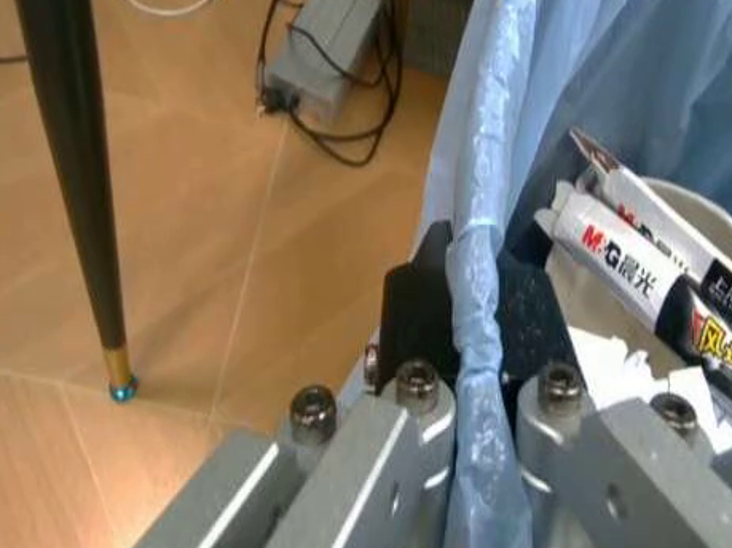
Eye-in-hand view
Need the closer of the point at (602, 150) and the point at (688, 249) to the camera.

Between the point at (602, 150) and the point at (688, 249), the one that comes first in depth is the point at (688, 249).

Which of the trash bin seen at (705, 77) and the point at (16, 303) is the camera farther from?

Of the trash bin seen at (705, 77) and the point at (16, 303), the camera is farther from the point at (16, 303).

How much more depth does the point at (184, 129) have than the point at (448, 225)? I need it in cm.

In this image, the point at (184, 129) is behind the point at (448, 225) by roughly 79.9 cm.

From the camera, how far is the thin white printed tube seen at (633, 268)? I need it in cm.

The distance from the camera to the thin white printed tube seen at (633, 268) is 16.1 cm.

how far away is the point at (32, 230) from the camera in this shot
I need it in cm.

The camera sees the point at (32, 230) at a depth of 81.4 cm.

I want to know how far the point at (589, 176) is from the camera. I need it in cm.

The depth at the point at (589, 176) is 18.2 cm.

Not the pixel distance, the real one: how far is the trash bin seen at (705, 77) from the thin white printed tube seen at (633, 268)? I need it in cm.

The vector from the trash bin seen at (705, 77) to the thin white printed tube seen at (633, 268) has a length of 6.9 cm.

